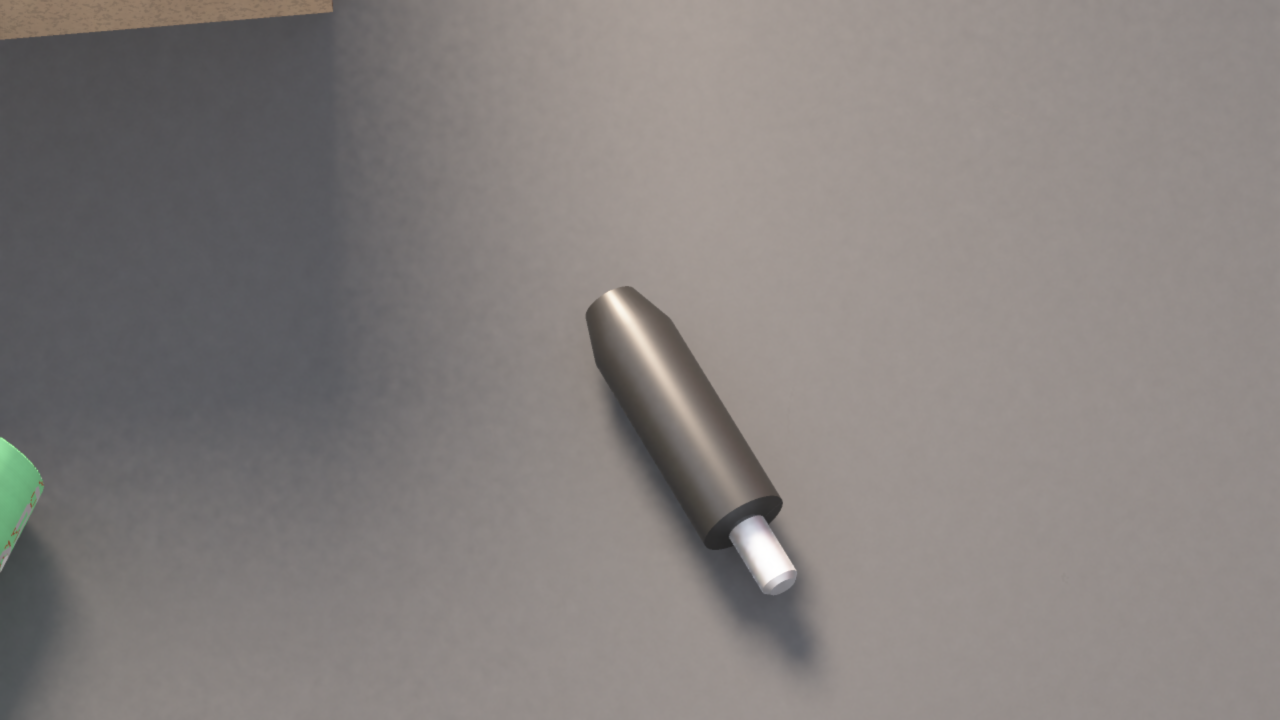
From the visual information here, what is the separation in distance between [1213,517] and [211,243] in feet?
0.488

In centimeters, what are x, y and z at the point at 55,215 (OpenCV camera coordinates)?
(-8.5, -2.1, 65.5)

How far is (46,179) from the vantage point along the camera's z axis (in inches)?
25.91

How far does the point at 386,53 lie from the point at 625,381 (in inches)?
2.75

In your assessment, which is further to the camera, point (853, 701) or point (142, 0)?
point (142, 0)

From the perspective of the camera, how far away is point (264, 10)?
0.667 m

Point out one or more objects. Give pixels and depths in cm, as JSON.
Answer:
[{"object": "plug", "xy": [688, 433], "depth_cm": 62.3}]

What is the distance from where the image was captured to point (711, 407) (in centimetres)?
62.5

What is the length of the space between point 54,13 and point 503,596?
0.113 metres

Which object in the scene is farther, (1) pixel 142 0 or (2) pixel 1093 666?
(1) pixel 142 0

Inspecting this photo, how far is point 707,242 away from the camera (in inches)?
25.57

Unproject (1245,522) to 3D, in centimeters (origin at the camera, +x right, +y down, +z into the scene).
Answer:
(8.4, 2.3, 62.7)

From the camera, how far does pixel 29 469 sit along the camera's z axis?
2.028 ft

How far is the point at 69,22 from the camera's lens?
2.184 ft

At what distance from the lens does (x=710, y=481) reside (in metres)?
0.620

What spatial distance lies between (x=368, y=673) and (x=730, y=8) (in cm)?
11.6

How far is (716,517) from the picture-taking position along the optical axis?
2.028ft
